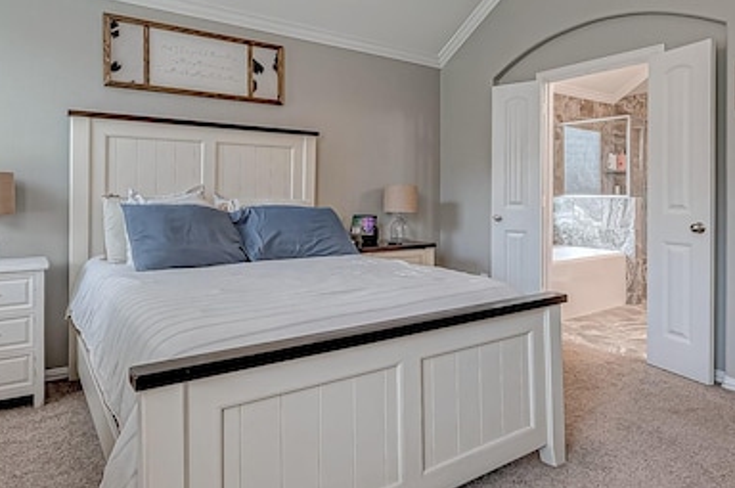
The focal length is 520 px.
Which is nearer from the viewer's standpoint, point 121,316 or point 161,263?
point 121,316

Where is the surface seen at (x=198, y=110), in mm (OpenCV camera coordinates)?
(-1182, -942, 3496)

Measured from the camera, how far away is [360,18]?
395 centimetres

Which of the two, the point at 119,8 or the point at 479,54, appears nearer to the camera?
the point at 119,8

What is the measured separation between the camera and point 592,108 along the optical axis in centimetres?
595

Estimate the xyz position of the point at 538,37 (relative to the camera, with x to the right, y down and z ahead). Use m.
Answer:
(1.32, -1.61, 3.85)

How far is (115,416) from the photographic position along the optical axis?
168 cm

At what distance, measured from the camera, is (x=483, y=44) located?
433 centimetres

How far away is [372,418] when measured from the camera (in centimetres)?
166

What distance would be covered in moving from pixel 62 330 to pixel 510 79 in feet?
12.2

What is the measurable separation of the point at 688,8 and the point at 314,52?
256 cm

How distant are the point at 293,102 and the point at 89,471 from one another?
2.74 m

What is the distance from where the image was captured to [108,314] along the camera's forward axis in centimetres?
199

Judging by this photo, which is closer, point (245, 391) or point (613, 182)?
point (245, 391)

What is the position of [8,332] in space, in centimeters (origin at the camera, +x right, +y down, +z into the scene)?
(-179, 43, 261)

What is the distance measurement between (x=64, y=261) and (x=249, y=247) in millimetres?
1155

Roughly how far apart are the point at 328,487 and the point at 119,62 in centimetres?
286

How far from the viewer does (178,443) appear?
1.29m

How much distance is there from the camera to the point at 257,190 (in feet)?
12.2

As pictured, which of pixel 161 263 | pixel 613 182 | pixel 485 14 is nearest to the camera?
pixel 161 263

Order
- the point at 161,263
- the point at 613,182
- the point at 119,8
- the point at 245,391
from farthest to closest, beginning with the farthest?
the point at 613,182 > the point at 119,8 > the point at 161,263 > the point at 245,391

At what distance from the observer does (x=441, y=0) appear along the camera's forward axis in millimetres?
4033

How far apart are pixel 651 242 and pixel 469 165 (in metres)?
1.71
